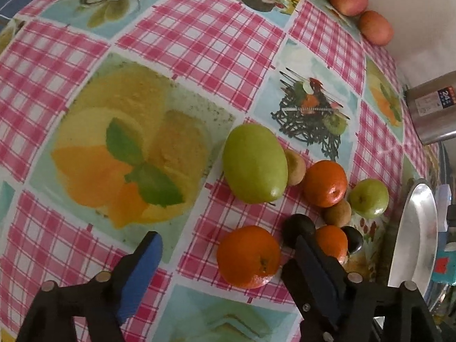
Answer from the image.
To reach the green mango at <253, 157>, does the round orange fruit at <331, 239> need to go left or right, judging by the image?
Left

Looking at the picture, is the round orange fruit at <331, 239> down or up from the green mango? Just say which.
Down

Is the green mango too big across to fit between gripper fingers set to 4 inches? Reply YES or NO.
NO

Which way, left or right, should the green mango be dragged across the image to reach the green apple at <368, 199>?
Right

